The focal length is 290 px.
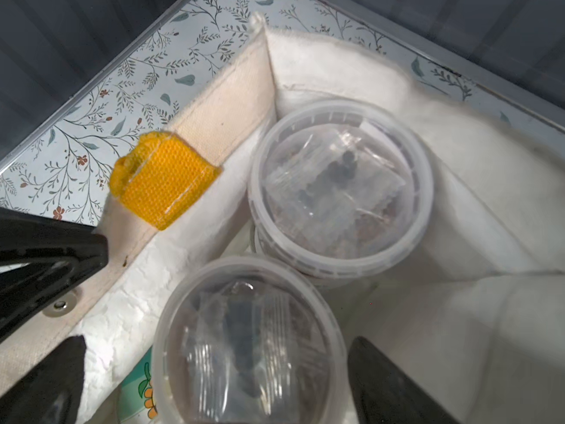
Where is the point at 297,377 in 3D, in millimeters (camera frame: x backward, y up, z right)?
(-100, -49, 3)

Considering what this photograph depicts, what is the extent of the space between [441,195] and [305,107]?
0.060 meters

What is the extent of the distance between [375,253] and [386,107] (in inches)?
1.94

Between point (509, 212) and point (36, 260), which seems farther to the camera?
point (509, 212)

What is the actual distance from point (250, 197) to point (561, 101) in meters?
0.434

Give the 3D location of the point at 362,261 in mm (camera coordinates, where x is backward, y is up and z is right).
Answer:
(-107, -15, 25)

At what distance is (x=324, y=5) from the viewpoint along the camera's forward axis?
0.417m

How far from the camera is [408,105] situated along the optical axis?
0.112 meters

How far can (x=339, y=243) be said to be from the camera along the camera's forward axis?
11.0 centimetres

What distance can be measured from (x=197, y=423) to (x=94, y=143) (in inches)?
15.19

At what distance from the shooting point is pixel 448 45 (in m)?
0.419

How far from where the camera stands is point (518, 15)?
35.7 cm

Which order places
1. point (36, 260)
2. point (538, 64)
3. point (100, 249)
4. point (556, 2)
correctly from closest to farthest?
point (36, 260) < point (100, 249) < point (556, 2) < point (538, 64)

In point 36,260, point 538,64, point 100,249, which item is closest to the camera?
point 36,260

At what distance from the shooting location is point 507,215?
0.374ft

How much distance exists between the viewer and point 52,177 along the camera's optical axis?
1.133 feet

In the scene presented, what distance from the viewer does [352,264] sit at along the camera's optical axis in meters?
0.107

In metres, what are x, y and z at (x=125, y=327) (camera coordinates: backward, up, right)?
(-0.136, -0.054, -0.079)

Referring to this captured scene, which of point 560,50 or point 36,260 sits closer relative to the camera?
point 36,260

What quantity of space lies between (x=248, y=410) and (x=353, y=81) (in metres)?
0.111

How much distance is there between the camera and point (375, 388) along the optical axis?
92mm

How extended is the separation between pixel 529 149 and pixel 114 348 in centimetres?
18.1
